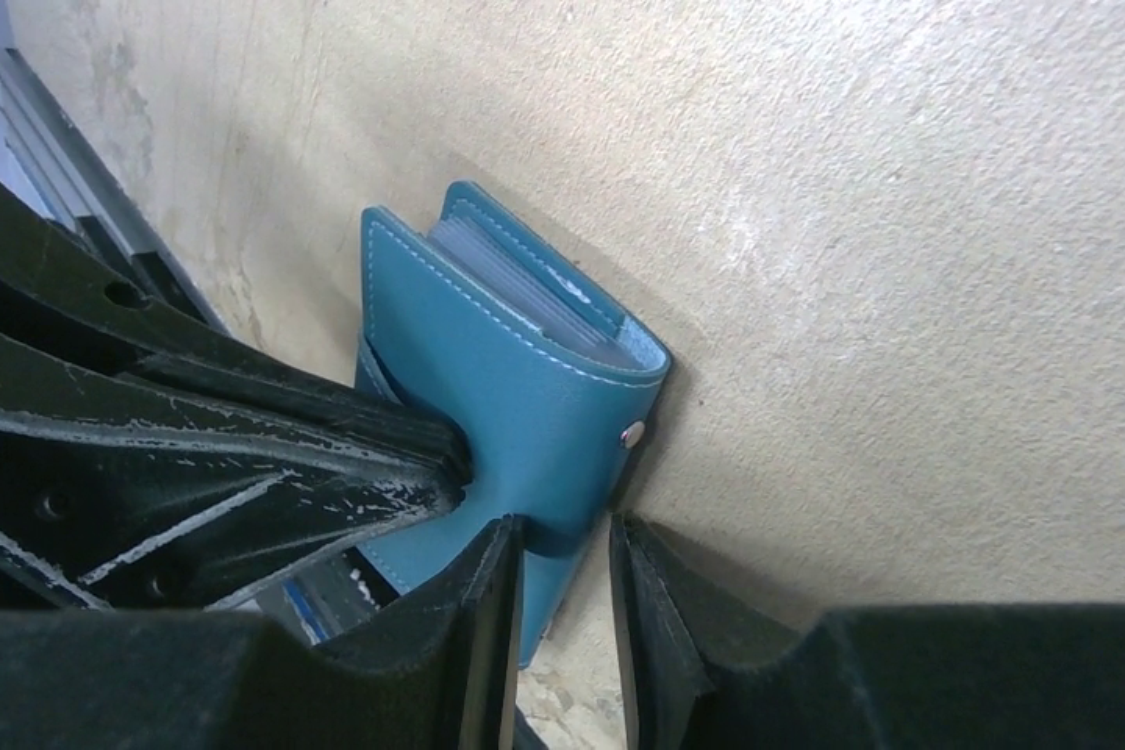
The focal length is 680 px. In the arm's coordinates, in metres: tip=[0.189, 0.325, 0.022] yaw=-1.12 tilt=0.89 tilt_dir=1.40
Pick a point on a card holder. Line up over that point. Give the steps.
Card holder: at (503, 344)
Where the gripper would land: (576, 544)
Gap right in the picture ≈ -0.010 m
Gap up in the picture ≈ 0.045 m
Picture right, in the arm's axes = (cos(yaw), sin(yaw)) = (cos(-1.12), sin(-1.12)) = (0.436, -0.900)
Picture up, in the arm's axes = (-sin(yaw), cos(yaw)) = (0.900, 0.436)
Move = gap right × picture right + gap up × picture up = -0.010 × (0.436, -0.900) + 0.045 × (0.900, 0.436) = (0.036, 0.029) m
Target = tip + move = (0.189, 0.325) + (0.036, 0.029) = (0.225, 0.354) m
Distance to move = √(0.036² + 0.029²) = 0.046 m
Lined up before the move (within 0.02 m)? 0.046 ≥ 0.02, so no
